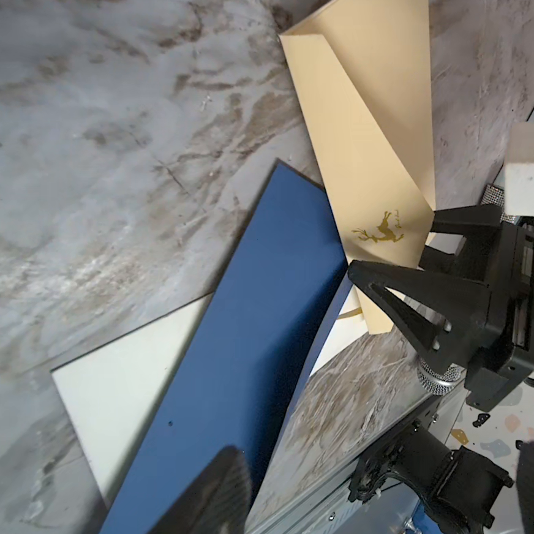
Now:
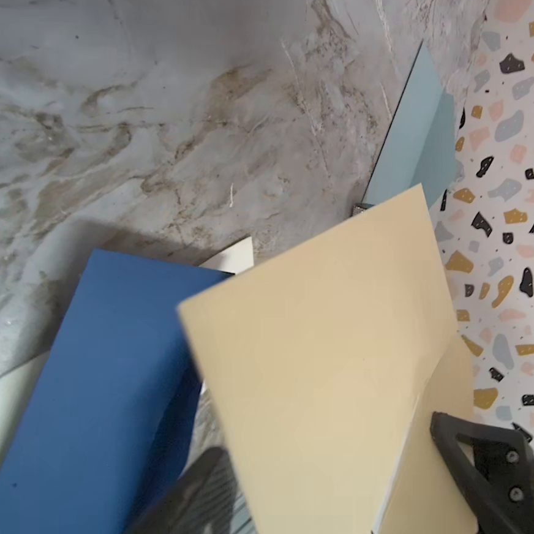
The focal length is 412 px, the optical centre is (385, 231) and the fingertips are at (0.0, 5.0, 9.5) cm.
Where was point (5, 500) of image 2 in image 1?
[156, 447]
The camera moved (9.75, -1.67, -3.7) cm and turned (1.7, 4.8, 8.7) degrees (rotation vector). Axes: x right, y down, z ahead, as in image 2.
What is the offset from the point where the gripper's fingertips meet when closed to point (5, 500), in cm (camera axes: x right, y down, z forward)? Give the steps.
Same point in image 1: (156, 447)
Lens distortion: small
With the camera's turn undone = (156, 447) rotated by (-1.7, -4.8, -8.7) degrees = (144, 511)
Parallax in x = 144 - 5 = 139 px
Pixels from centre = 144 - 385 = -241 px
Depth = (focal length * move right - pixels from centre * move ahead) / parallax = (412 * 9.75 - (-241) * (-3.7)) / 139 = (4017 - 891.7) / 139 = 3125.3 / 139 = 22.5 cm
Right of the camera: about -20.8 cm
Down from the camera: about 13.8 cm
Offset = (right, down, depth) - fingertips = (-20.8, 13.8, 22.5) - (0.0, 5.0, 9.5) = (-20.8, 8.8, 13.0) cm
Between the fingers? no
